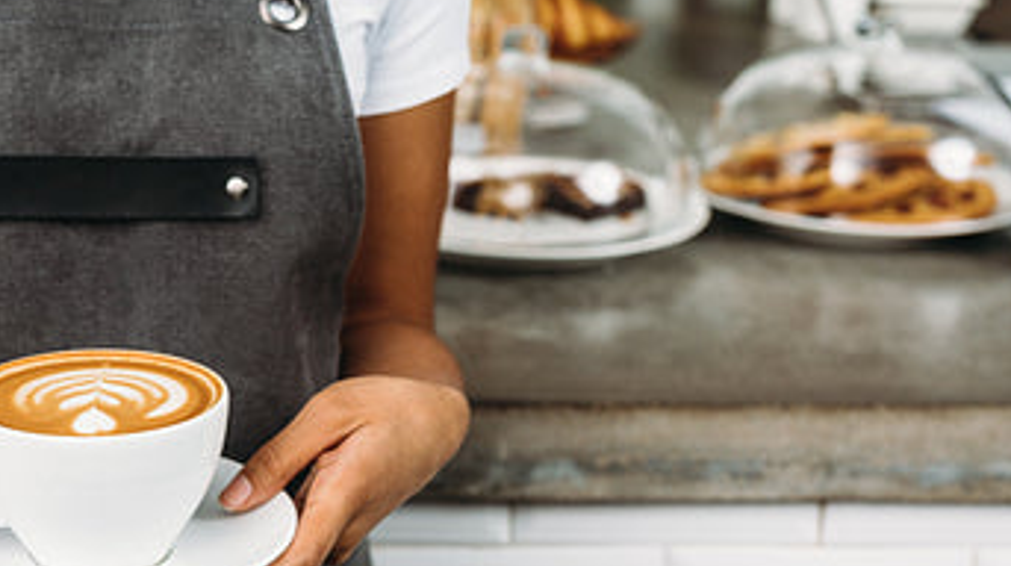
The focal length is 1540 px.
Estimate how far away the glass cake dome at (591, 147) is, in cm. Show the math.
Edge pixels: (445, 214), (710, 214)
Real span ~ 24.8 cm
Apparent span = 710 - 445 = 265 px
Depth = focal length * real span / apparent span = 1540 * 24.8 / 265 = 144.1 cm
